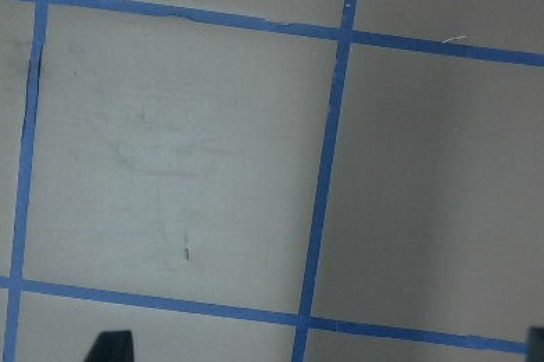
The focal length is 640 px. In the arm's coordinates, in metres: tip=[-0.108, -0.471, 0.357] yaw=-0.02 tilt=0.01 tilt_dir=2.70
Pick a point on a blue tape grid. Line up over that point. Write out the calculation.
Blue tape grid: at (342, 43)
Where the gripper would land: (296, 139)
Offset right in the picture ≈ 0.036 m
Offset up in the picture ≈ 0.077 m
Picture right, in the arm's axes = (cos(yaw), sin(yaw)) = (cos(-0.02), sin(-0.02)) = (1.000, -0.020)
Picture up, in the arm's axes = (-sin(yaw), cos(yaw)) = (0.020, 1.000)
Move = offset right · picture right + offset up · picture up = 0.036 · (1.000, -0.020) + 0.077 · (0.020, 1.000) = (0.038, 0.076) m
Target = tip + move = (-0.108, -0.471) + (0.038, 0.076) = (-0.070, -0.395) m
Length of the move = √(0.038² + 0.076²) = 0.085 m
Lined up already (within 0.02 m)? 0.085 ≥ 0.02, so no
